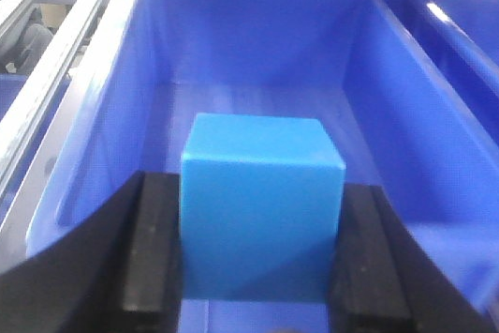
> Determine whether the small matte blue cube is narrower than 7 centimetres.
yes
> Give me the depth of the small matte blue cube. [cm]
9.3 centimetres
